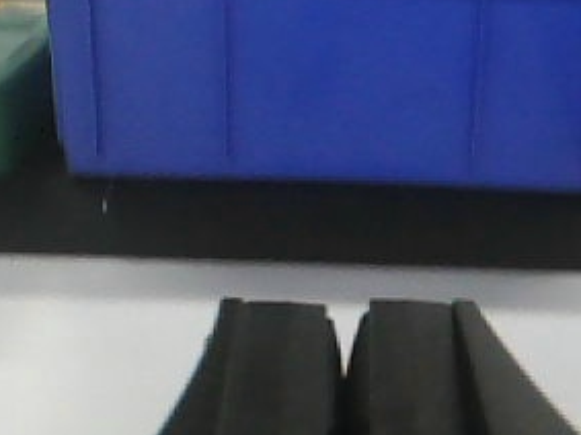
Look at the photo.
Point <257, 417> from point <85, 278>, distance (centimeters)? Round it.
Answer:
65 centimeters
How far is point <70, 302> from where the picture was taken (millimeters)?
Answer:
698 millimeters
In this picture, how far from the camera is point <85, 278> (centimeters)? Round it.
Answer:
73 centimeters
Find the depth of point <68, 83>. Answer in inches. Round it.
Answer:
30 inches
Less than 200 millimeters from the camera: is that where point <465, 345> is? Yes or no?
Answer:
Yes
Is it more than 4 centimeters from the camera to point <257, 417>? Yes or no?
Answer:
Yes
